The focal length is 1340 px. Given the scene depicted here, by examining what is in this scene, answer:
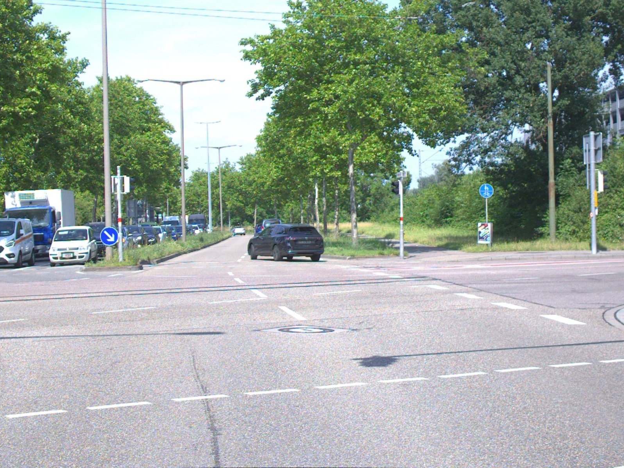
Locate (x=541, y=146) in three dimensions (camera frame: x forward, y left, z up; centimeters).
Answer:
(7069, -1208, 456)

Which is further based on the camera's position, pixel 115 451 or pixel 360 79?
pixel 360 79

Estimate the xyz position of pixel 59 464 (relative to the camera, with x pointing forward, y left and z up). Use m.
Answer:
(8.09, 1.53, -1.39)

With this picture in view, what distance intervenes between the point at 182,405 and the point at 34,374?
257 cm

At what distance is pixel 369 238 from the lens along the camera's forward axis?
196 ft

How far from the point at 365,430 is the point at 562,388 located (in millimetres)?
2855

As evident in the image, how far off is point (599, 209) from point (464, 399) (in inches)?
1958

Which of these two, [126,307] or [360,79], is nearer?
[126,307]

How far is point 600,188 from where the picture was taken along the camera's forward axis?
60.9 metres

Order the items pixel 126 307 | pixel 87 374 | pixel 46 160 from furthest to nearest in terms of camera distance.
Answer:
pixel 46 160 → pixel 126 307 → pixel 87 374

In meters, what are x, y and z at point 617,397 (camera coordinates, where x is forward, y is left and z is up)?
(10.91, -2.48, -1.32)

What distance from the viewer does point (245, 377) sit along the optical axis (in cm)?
1200

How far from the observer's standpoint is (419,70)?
5772 centimetres

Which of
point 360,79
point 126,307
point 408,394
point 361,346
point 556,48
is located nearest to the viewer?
point 408,394

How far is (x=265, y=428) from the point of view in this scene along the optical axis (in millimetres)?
9248

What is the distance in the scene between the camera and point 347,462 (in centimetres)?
813

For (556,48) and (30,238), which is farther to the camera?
(556,48)

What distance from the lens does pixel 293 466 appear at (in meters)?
7.98

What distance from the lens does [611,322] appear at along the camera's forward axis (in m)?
18.3

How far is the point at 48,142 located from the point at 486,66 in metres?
27.7

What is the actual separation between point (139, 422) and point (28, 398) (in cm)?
167

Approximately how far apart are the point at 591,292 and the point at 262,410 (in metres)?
16.1

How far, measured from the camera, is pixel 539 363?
13.3 m
